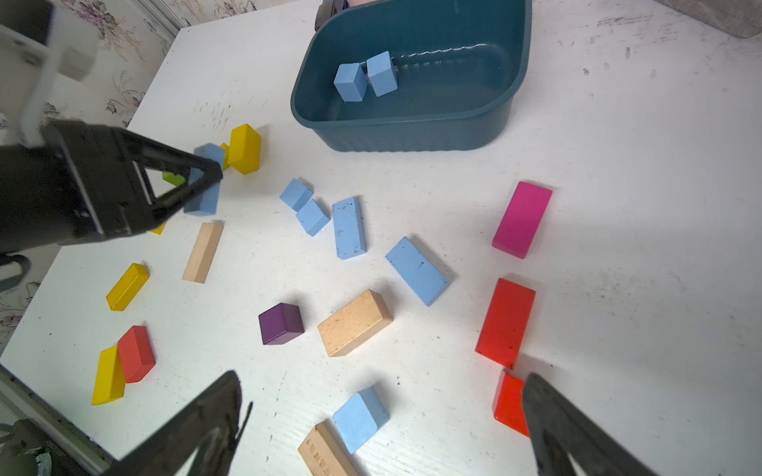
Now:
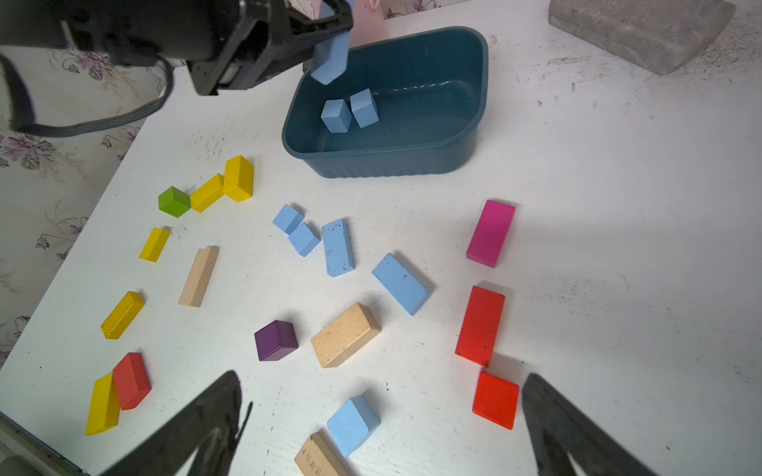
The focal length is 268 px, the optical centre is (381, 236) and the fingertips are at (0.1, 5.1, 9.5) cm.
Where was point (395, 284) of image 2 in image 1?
[411, 271]
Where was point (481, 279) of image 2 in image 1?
[508, 270]
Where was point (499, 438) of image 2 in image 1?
[520, 445]
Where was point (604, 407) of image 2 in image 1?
[645, 423]
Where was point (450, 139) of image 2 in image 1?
[478, 110]
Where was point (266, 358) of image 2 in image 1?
[270, 342]
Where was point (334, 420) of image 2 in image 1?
[341, 413]
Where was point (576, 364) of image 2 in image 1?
[613, 373]
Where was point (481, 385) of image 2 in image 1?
[504, 388]
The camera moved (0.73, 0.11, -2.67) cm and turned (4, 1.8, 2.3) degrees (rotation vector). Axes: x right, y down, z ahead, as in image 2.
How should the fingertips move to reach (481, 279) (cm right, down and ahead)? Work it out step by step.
Same point in image 1: (508, 270)
Lens distortion: small
Corrected for the turn = (508, 270) rotated by (-4, -1.8, -2.3) degrees = (501, 284)
Shift in x = 501 − 481 = 20 px
Pixels from centre = 501 − 381 = 120 px
Depth = (focal length × move right − pixels from centre × move ahead) / shift = (268 × 0.73 − 120 × (-2.67)) / 20 = (195.64 − (-320.4)) / 20 = 516.04 / 20 = 25.8 cm
Right of the camera ≈ 9.6 cm
Down from the camera ≈ 3.8 cm
From the fingertips = (right, down, depth) − fingertips = (9.6, 3.8, 25.8) − (0.1, 5.1, 9.5) = (9.5, -1.3, 16.3) cm
Between the fingers? no
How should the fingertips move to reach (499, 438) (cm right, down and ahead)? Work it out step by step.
Same point in image 1: (520, 445)
Lens distortion: small
Corrected for the turn = (520, 445) rotated by (-4, -1.8, -2.3) degrees = (526, 467)
Shift in y = 467 − 438 = 29 px
Pixels from centre = 467 − 236 = 231 px
Depth = (focal length × move down − pixels from centre × move ahead) / shift = (268 × 0.11 − 231 × (-2.67)) / 29 = (29.48 − (-616.77)) / 29 = 646.25 / 29 = 22.3 cm
Right of the camera ≈ 9.8 cm
Down from the camera ≈ 15.7 cm
From the fingertips = (right, down, depth) − fingertips = (9.8, 15.7, 22.3) − (0.1, 5.1, 9.5) = (9.7, 10.6, 12.8) cm
Between the fingers? no
